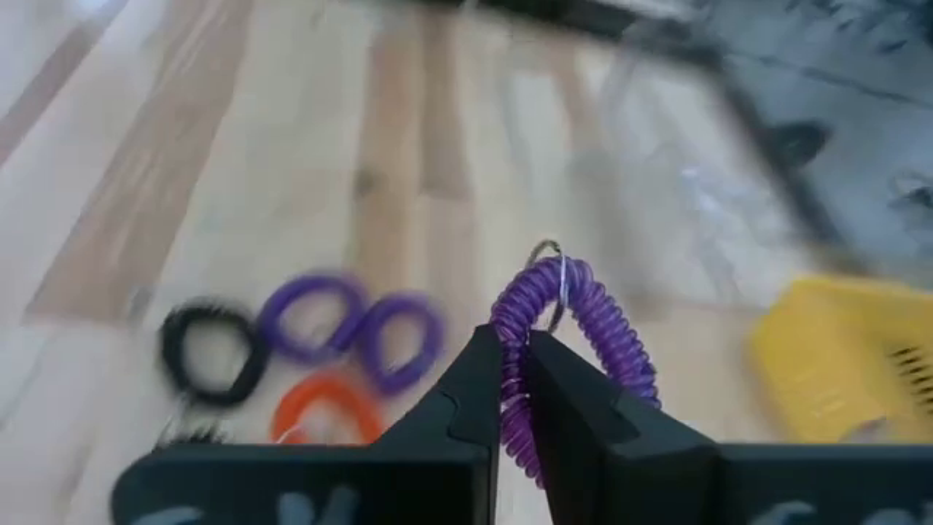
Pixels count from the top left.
If this image were projected onto a thin screen and watched from behind the screen, would the black keychain at (198, 314) appear to the left or right of the purple keychain at (365, 321)?
Answer: Right
If a laser pointer's dot moved from the purple coil at (532, 289) to the black keychain at (198, 314) on a screen displaying this picture, would it travel right or left?
Answer: Left
If I want to set a napkin beside the purple coil at (532, 289) on the side away from the orange keychain at (325, 387), which side of the purple coil at (532, 289) is that in the image, left or right?
Answer: Right
If the purple coil at (532, 289) were put where the purple keychain at (365, 321) is and the purple keychain at (365, 321) where the purple coil at (532, 289) is, would the purple keychain at (365, 321) be moving away from the camera?
Answer: No
